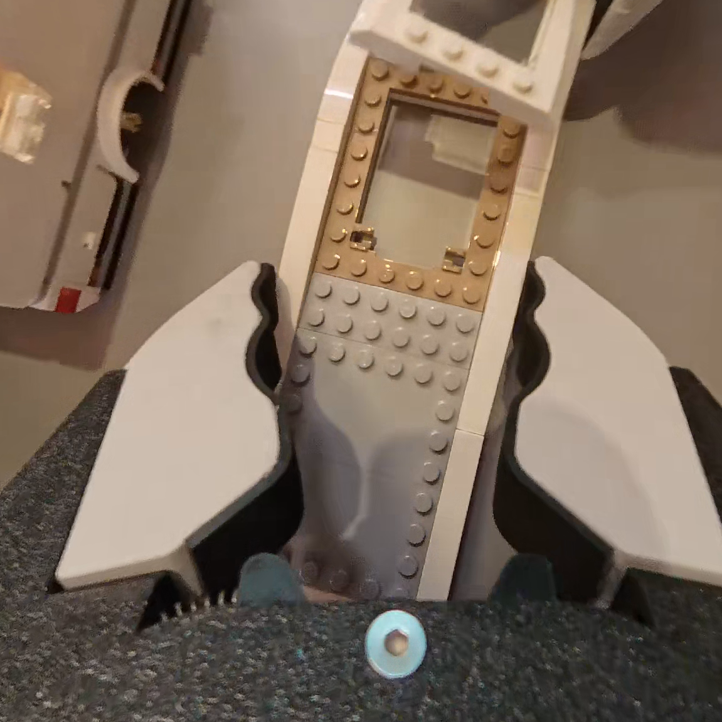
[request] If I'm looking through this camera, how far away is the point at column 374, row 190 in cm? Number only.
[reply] 14.2
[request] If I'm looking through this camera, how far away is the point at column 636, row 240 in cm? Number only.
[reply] 13.5
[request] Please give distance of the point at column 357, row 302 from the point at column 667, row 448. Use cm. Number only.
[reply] 8.5
